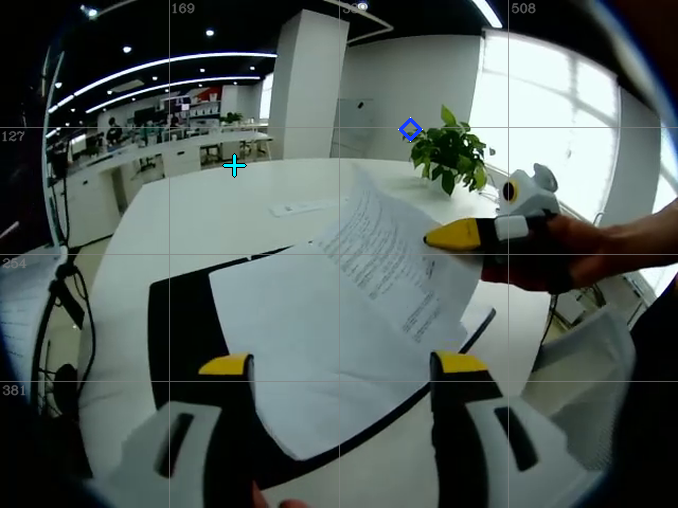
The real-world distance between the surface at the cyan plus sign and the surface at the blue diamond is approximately 2.4 metres.
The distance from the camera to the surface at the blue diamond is 2.4 metres.
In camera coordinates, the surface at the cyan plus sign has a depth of 0.9 metres.
